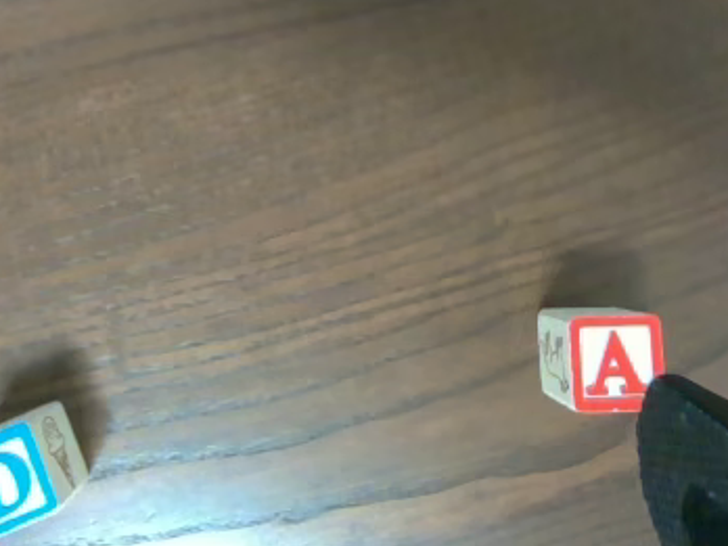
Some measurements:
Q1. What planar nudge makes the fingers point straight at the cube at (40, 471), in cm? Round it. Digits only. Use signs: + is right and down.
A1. -8, 10

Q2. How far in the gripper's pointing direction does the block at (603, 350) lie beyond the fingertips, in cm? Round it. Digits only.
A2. 10

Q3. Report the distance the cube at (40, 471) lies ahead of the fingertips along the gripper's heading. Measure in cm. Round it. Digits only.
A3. 8

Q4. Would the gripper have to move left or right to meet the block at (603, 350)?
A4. right

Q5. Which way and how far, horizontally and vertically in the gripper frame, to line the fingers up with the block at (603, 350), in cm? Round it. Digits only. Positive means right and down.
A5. 10, 7

